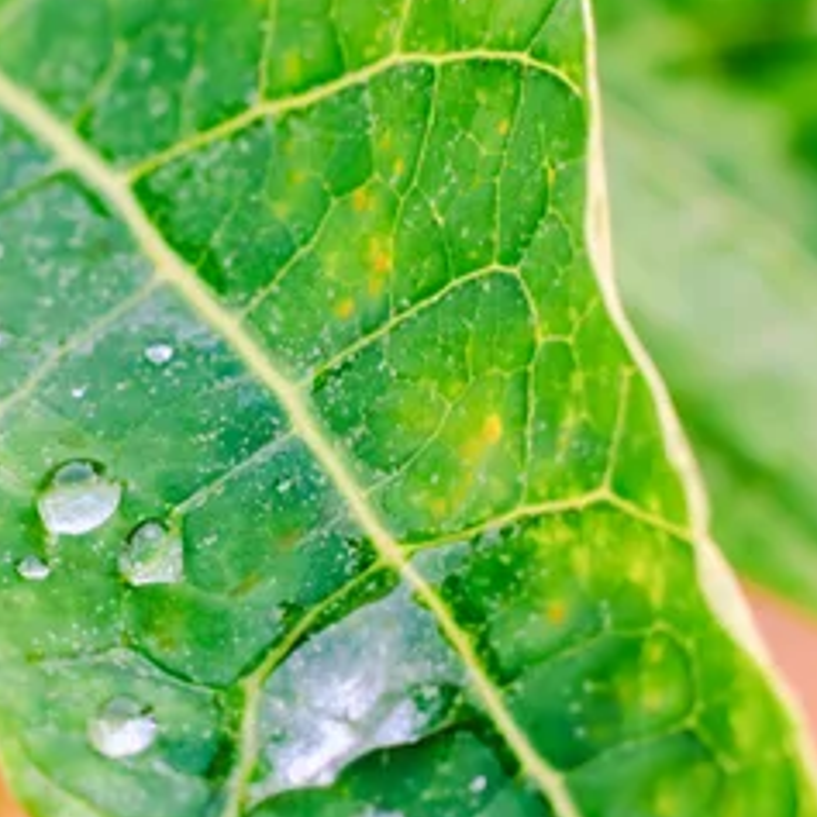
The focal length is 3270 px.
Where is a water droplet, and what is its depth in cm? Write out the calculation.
Location: (353, 694)
Edge pixels: (253, 787), (436, 622)
Apparent size = sqrt((436 - 253)^2 + (787 - 622)^2) = 246 px
Real size: about 1.3 cm
Distance from the camera = focal length * real size / apparent size = 3270 * 1.3 / 246 = 17.3 cm
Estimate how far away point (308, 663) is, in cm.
17.0
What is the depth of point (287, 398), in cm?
17.7
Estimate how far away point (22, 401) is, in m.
0.178
